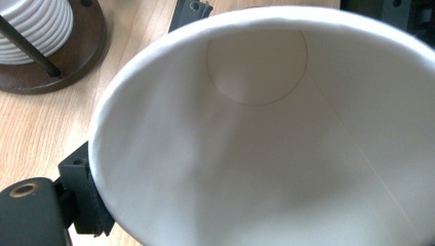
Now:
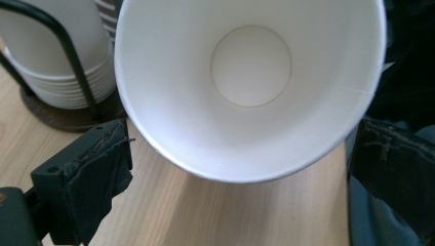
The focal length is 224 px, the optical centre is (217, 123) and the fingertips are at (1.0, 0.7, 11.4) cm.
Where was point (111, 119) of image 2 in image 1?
[73, 73]
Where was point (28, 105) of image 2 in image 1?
out of view
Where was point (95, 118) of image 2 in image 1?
[53, 75]
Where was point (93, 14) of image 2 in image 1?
out of view
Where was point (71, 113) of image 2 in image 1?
[19, 70]
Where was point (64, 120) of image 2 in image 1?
[12, 80]
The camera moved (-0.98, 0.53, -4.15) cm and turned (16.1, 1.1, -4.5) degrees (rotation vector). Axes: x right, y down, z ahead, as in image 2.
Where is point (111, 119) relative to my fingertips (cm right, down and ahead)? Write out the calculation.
Same point in image 1: (73, 73)
Lens distortion: small
Without the rotation = (73, 73) rotated by (-16.1, -1.1, 4.5) degrees = (73, 125)
Parallax in x = 73 - 111 = -38 px
Pixels from centre = 73 - 217 = -144 px
Depth = (focal length * move right - pixels from centre * move ahead) / parallax = (224 * (-0.98) - (-144) * (-4.15)) / (-38) = (-219.52 - 597.6) / (-38) = -817.12 / (-38) = 21.5 cm
Right of the camera = (x - centre x) * depth / focal length = (111 - 217) * 21.5 / 224 = -10.2 cm
Down from the camera = (y - centre y) * depth / focal length = (119 - 123) * 21.5 / 224 = -0.4 cm
From the fingertips = (right, down, depth) - fingertips = (-10.2, -0.4, 21.5) - (1.0, 0.7, 11.4) = (-11.2, -1.1, 10.1) cm
Between the fingers? no
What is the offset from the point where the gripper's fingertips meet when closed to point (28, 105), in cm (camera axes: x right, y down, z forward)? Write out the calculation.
Same point in image 1: out of view, so can't triangulate
Depth ≈ 20.1 cm
Right of the camera ≈ -17.2 cm
Down from the camera ≈ -1.6 cm
From the fingertips = (right, down, depth) - fingertips = (-17.2, -1.6, 20.1) - (1.0, 0.7, 11.4) = (-18.2, -2.3, 8.7) cm
Between the fingers? no
